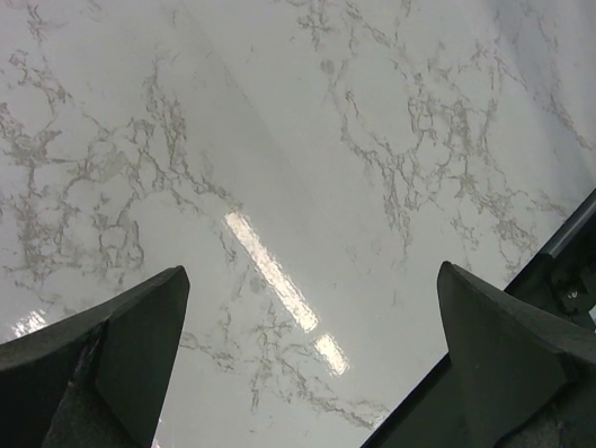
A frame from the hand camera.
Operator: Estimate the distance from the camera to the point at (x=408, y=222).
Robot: 15.9 inches
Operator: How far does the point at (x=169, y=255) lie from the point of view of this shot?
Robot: 12.7 inches
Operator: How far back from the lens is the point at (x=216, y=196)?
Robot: 13.3 inches
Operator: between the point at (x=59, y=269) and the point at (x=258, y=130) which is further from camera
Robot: the point at (x=258, y=130)
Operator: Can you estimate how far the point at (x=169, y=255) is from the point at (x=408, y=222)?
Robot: 8.4 inches
